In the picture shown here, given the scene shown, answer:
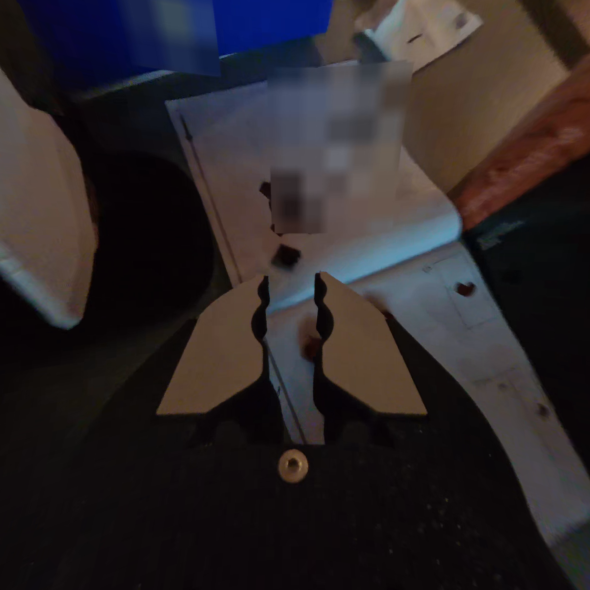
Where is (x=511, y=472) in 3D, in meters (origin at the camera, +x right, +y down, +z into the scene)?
(0.045, 0.037, 0.052)

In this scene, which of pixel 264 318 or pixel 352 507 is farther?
pixel 264 318

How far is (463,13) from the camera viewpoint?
0.791 feet

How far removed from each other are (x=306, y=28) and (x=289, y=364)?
0.28 m

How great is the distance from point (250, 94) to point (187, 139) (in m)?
0.07

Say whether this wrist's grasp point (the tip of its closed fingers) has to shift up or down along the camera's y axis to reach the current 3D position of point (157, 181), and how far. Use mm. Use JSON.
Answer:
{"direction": "up", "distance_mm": 71}

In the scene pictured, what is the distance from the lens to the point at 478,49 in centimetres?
24.7

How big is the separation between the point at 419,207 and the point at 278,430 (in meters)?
0.19

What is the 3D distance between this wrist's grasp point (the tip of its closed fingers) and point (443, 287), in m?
0.12

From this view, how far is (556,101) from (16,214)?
229 millimetres

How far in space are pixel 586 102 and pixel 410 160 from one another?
105mm

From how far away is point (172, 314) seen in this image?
0.546 feet

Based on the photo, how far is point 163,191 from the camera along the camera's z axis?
17.5cm

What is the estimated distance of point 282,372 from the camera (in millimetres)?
164

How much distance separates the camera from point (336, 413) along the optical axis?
7.1 centimetres

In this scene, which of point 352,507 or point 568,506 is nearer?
point 352,507

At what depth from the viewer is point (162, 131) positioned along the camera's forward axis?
0.653 ft

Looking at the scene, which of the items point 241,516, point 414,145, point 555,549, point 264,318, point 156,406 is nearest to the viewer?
point 241,516

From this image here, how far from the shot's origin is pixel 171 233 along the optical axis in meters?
0.17

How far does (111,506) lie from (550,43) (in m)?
0.47

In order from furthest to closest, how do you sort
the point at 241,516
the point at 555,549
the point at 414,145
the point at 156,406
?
1. the point at 414,145
2. the point at 555,549
3. the point at 156,406
4. the point at 241,516

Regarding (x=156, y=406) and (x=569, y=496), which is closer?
(x=156, y=406)

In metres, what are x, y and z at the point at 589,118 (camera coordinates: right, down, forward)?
(0.136, -0.081, 0.114)

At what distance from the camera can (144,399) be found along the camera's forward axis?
0.215 ft

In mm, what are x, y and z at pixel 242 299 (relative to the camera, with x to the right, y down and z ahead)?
(-22, 2, 103)

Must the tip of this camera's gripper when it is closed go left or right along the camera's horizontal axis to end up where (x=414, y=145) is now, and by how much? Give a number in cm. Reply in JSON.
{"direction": "right", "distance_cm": 10.5}

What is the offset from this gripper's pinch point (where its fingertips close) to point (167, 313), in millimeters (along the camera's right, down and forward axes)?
(-83, 23, 21)
